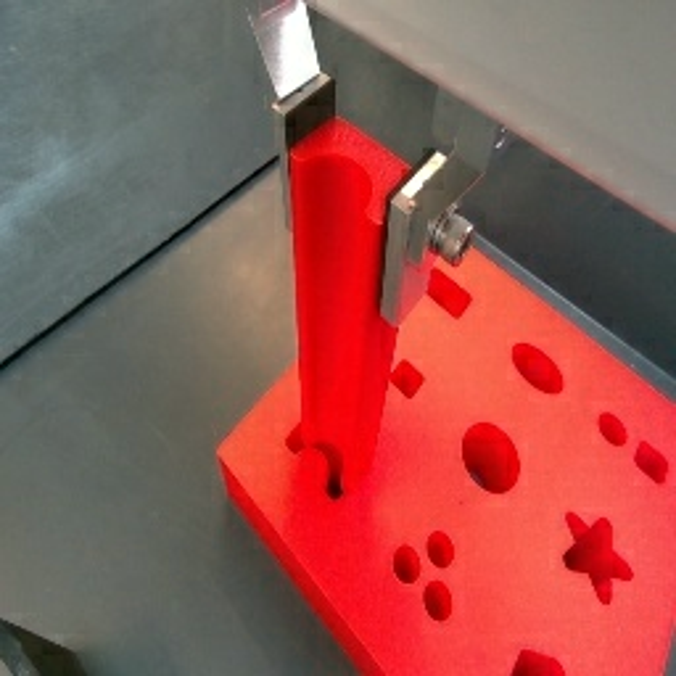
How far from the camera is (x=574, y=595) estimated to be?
0.695ft

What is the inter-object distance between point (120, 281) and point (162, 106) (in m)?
0.128

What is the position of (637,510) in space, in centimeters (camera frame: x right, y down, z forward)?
(17.8, 7.5, 23.6)

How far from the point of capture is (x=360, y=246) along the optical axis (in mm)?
119

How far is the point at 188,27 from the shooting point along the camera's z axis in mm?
392

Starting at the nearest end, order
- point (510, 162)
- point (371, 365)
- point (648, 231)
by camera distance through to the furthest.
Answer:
1. point (371, 365)
2. point (648, 231)
3. point (510, 162)

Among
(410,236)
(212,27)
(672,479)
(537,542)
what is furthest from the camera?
(212,27)

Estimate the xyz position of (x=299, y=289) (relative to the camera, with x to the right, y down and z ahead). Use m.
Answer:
(-0.012, -0.014, 0.155)

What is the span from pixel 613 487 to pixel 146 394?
0.311 m

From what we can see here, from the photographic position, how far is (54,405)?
292 millimetres

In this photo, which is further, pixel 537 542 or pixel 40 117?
pixel 40 117

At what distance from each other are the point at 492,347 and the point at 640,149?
232 mm

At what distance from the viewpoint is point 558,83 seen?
6.7cm

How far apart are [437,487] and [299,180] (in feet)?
0.534

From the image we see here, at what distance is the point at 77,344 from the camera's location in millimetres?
316

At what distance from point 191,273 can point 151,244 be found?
0.135ft

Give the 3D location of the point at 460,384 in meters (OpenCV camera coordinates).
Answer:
(0.085, 0.023, 0.268)

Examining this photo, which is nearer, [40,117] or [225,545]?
[225,545]

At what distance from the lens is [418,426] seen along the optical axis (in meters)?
0.252

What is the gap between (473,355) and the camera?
280 millimetres

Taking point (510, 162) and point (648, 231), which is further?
point (510, 162)

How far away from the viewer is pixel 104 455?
279 mm

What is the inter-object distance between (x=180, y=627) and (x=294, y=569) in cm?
7.2
